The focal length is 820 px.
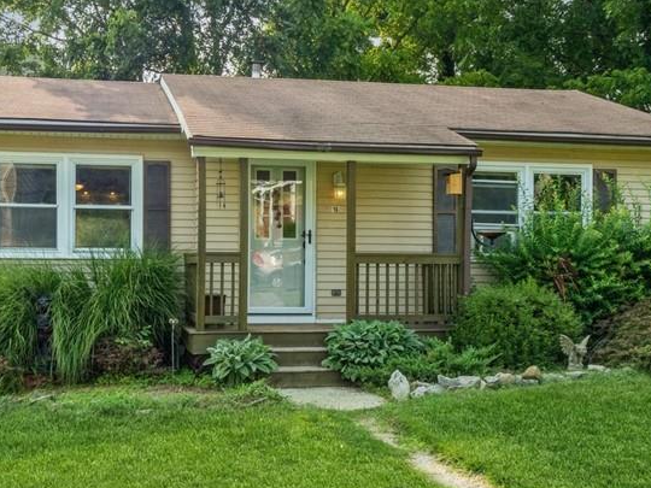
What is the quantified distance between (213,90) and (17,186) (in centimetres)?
329

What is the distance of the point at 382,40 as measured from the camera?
2258 cm

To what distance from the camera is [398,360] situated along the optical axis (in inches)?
362

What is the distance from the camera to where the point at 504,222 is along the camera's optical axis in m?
11.7

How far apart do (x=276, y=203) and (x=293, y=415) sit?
4.15 meters

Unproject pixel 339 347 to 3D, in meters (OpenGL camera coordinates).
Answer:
(0.15, -1.18, -9.38)

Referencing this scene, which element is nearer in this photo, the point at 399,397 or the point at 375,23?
the point at 399,397

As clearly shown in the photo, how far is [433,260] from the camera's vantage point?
10260mm

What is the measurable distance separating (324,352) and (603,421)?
3.54 metres

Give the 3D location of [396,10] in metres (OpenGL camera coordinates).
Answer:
(1.77, 5.91, -20.86)

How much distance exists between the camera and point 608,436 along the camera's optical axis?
254 inches

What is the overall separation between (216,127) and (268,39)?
32.3 ft

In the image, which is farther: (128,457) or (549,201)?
(549,201)

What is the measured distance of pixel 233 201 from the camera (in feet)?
35.2

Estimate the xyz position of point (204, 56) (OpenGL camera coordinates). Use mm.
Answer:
(-2834, 4389, -19122)

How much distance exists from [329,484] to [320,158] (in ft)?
16.4

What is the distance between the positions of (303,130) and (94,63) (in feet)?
33.3

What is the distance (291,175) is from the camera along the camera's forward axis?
35.9 feet

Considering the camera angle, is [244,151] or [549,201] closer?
[244,151]

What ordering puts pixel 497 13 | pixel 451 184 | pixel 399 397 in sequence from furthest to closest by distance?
pixel 497 13 > pixel 451 184 > pixel 399 397

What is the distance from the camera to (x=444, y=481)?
5685 millimetres

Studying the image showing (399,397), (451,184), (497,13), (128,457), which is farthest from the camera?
(497,13)

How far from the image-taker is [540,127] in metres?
11.7
